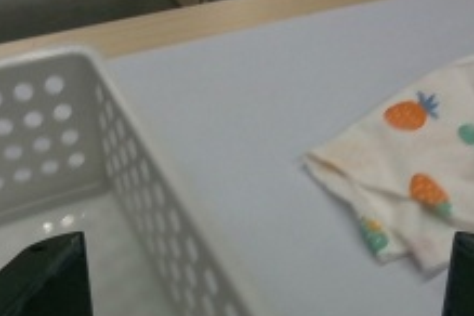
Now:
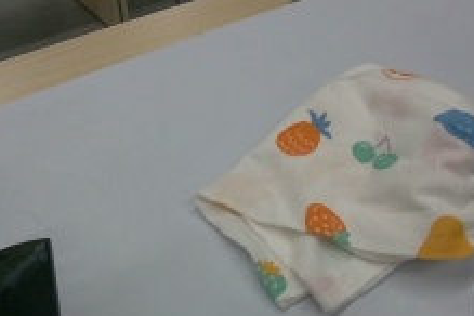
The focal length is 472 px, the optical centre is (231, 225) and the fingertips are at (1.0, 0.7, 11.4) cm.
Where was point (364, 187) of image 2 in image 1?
[469, 165]
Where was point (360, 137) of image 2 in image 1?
[467, 120]
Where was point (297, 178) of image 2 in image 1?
[403, 150]
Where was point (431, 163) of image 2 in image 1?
out of view
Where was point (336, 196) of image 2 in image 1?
[441, 170]
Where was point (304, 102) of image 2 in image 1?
[412, 84]
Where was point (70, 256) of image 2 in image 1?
[188, 190]
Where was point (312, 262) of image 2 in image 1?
[414, 226]
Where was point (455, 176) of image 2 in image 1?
out of view
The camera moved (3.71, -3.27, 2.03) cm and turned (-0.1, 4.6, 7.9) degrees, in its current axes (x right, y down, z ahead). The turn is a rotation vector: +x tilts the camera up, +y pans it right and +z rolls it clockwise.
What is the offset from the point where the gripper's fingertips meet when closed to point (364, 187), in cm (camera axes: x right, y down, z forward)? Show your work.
Match in image 1: (469, 165)
Lens distortion: small
Without the rotation = (469, 165) rotated by (0.1, -4.6, -7.9) degrees = (413, 138)
Shift in x = 413 - 364 = 49 px
Pixels from centre = 413 - 231 = 182 px
Depth = (focal length * move right - pixels from centre * move ahead) / shift = (472 * 3.71 - 182 * 2.03) / 49 = (1751.12 - 369.46) / 49 = 1381.66 / 49 = 28.2 cm
Right of the camera = (x - centre x) * depth / focal length = (364 - 231) * 28.2 / 472 = 7.9 cm
Down from the camera = (y - centre y) * depth / focal length = (187 - 225) * 28.2 / 472 = -2.3 cm
Offset = (right, down, depth) - fingertips = (7.9, -2.3, 28.2) - (1.0, 0.7, 11.4) = (6.9, -3.0, 16.8) cm
Is that point where the fingertips would close? no
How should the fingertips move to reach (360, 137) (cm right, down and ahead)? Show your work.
Match in image 1: (467, 120)
Lens distortion: small
Without the rotation = (467, 120) rotated by (0.1, -4.6, -7.9) degrees = (406, 95)
Shift in x = 406 - 360 = 46 px
Pixels from centre = 406 - 231 = 175 px
Depth = (focal length * move right - pixels from centre * move ahead) / shift = (472 * 3.71 - 175 * 2.03) / 46 = (1751.12 - 355.25) / 46 = 1395.87 / 46 = 30.3 cm
Right of the camera = (x - centre x) * depth / focal length = (360 - 231) * 30.3 / 472 = 8.3 cm
Down from the camera = (y - centre y) * depth / focal length = (137 - 225) * 30.3 / 472 = -5.6 cm
Offset = (right, down, depth) - fingertips = (8.3, -5.6, 30.3) - (1.0, 0.7, 11.4) = (7.3, -6.3, 18.9) cm
Is that point where the fingertips would close? no
